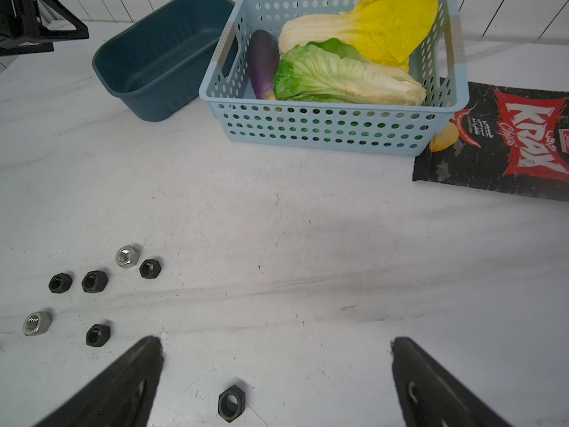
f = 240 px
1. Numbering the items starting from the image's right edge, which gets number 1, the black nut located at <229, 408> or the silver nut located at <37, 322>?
the black nut
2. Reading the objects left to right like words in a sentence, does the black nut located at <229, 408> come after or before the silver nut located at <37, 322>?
after
